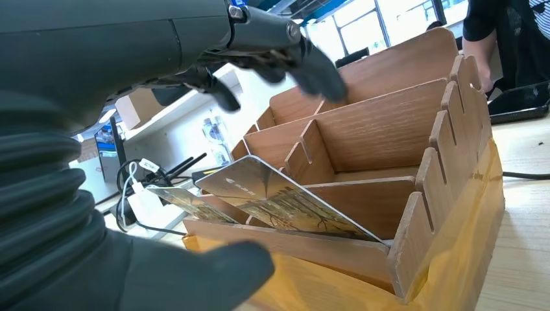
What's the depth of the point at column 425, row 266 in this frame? 105 millimetres
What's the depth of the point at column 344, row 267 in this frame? 116 millimetres
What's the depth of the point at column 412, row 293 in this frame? 98 millimetres
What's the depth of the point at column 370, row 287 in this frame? 107 millimetres
